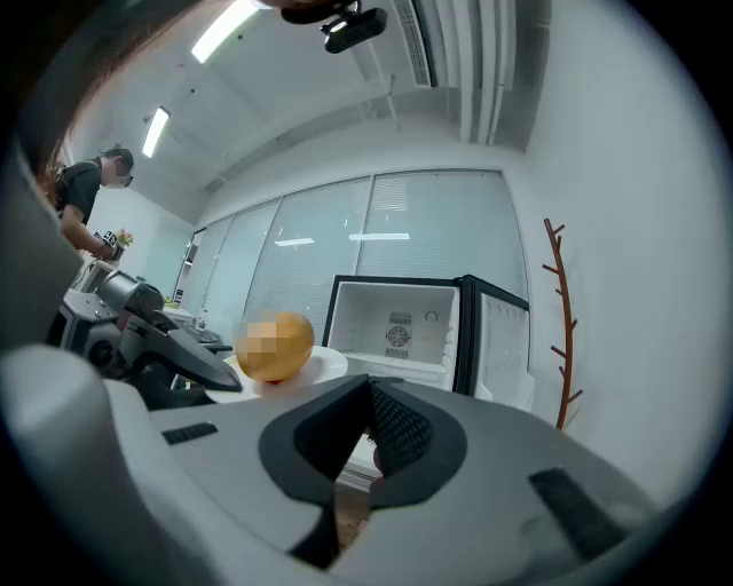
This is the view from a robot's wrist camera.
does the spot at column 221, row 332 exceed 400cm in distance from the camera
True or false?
False
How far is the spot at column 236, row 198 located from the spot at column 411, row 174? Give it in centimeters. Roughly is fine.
288cm
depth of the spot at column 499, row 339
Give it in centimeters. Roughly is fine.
41cm
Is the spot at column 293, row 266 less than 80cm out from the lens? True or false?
False
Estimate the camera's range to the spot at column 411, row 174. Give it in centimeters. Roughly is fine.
124cm
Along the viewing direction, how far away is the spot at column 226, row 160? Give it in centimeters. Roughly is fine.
227cm
